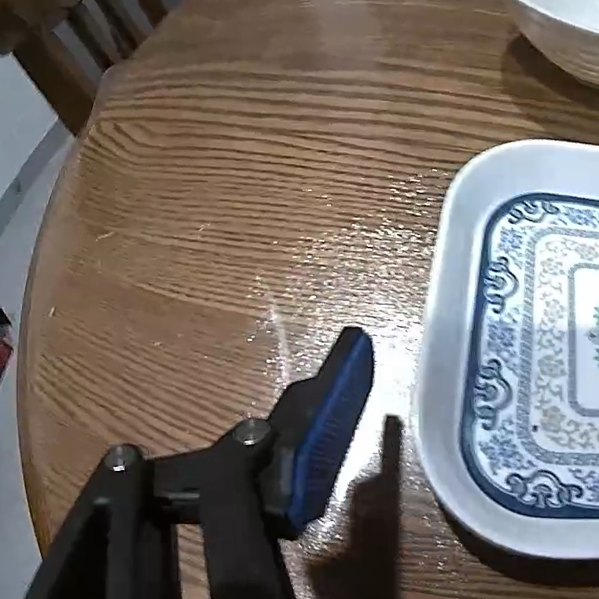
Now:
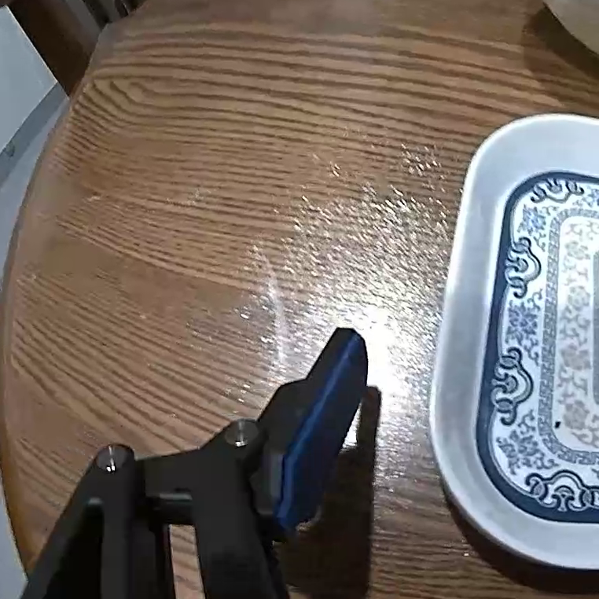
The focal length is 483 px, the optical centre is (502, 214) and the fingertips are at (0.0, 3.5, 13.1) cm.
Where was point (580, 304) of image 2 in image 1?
[555, 317]
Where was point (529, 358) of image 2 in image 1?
[508, 368]
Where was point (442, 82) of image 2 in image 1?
[425, 112]
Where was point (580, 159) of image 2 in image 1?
[555, 181]
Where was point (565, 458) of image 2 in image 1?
[543, 459]
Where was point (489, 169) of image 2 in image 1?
[466, 195]
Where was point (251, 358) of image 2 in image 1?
[257, 378]
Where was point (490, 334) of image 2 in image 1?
[470, 348]
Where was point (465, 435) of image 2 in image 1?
[449, 442]
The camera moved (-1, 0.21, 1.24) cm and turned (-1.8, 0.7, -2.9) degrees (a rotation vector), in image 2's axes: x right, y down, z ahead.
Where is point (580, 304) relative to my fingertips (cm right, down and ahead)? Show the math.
Same point in image 1: (555, 317)
Lens distortion: small
Corrected for the turn = (555, 317) rotated by (1.8, -0.7, 2.9) degrees = (544, 304)
Disparity in x = 544 - 580 = -36 px
Pixels from centre = 544 - 502 = 42 px
Depth = (focal length × move right - pixels from centre × move ahead) / disparity = (483 × (-1) - 42 × 1.24) / (-36) = (-483 - 52.08) / (-36) = -535.08 / (-36) = 14.9 cm
Right of the camera = (x - centre x) × depth / focal length = (580 - 502) × 14.9 / 483 = 2.4 cm
Down from the camera = (y - centre y) × depth / focal length = (304 - 214) × 14.9 / 483 = 2.8 cm
From the fingertips = (right, down, depth) - fingertips = (2.4, 2.8, 14.9) - (0.0, 3.5, 13.1) = (2.4, -0.7, 1.8) cm
Would the fingertips close on that exact spot? no
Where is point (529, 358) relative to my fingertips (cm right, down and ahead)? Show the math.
Same point in image 1: (508, 368)
Lens distortion: small
Corrected for the turn = (508, 368) rotated by (1.8, -0.7, 2.9) degrees = (495, 351)
Disparity in x = 495 - 529 = -34 px
Pixels from centre = 495 - 502 = -7 px
Depth = (focal length × move right - pixels from centre × move ahead) / disparity = (483 × (-1) - (-7) × 1.24) / (-34) = (-483 - (-8.68)) / (-34) = -474.32 / (-34) = 14.0 cm
Right of the camera ≈ 0.8 cm
Down from the camera ≈ 4.3 cm
From the fingertips = (right, down, depth) - fingertips = (0.8, 4.3, 14.0) - (0.0, 3.5, 13.1) = (0.8, 0.8, 0.9) cm
Would the fingertips close on that exact spot? maybe
